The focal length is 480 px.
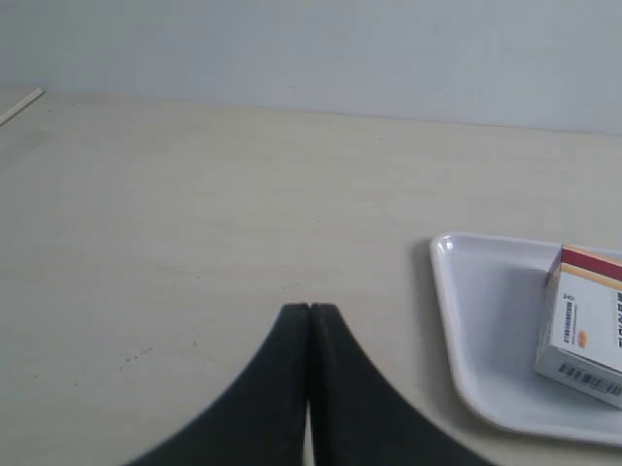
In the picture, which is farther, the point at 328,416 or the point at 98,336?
the point at 98,336

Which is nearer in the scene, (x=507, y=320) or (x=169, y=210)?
(x=507, y=320)

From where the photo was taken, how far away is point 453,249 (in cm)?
43.3

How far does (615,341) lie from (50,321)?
0.378m

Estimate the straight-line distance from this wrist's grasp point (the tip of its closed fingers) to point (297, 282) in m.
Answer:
0.268

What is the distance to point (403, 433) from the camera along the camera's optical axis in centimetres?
6.6

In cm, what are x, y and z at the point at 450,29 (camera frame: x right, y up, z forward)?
(17.7, 22.8, 60.3)

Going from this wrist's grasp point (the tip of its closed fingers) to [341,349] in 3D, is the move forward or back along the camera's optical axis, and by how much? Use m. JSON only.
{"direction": "back", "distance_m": 0.027}

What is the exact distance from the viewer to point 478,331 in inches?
13.99

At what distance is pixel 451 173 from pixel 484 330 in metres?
0.242

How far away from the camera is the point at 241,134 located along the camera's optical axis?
0.601 m

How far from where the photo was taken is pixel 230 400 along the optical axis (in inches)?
2.93

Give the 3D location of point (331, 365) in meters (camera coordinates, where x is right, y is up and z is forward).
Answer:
(0.004, -0.028, 0.086)

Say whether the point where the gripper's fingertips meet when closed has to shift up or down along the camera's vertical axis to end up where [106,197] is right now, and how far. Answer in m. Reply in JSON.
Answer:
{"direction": "up", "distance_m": 0.045}

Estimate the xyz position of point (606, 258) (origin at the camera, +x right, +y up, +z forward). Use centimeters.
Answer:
(23.7, -3.8, 38.5)

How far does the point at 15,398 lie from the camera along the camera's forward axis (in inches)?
11.29

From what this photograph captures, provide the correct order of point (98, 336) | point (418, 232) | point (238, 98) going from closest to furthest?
1. point (98, 336)
2. point (418, 232)
3. point (238, 98)

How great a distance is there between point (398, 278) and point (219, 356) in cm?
16.2

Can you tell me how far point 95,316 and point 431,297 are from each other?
0.253 m

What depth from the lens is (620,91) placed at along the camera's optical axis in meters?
0.642

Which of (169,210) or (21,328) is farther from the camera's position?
(169,210)

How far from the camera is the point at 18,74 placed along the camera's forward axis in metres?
0.662

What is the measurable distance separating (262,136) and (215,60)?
131 mm

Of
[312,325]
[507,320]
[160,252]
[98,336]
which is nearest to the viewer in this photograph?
[312,325]

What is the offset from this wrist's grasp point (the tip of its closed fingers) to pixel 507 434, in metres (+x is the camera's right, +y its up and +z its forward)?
(0.118, -0.102, 0.171)

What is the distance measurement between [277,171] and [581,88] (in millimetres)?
429

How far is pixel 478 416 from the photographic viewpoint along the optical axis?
299 millimetres
